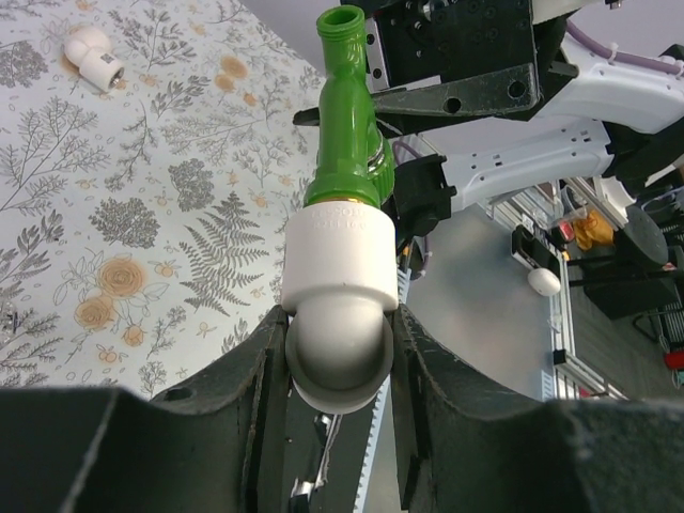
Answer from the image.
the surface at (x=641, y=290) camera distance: 289.2 cm
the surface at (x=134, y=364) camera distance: 37.2 cm
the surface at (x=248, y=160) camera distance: 54.7 cm
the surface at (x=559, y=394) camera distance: 77.4 cm
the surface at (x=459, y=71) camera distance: 23.2 cm
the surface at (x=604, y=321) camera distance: 298.0 cm
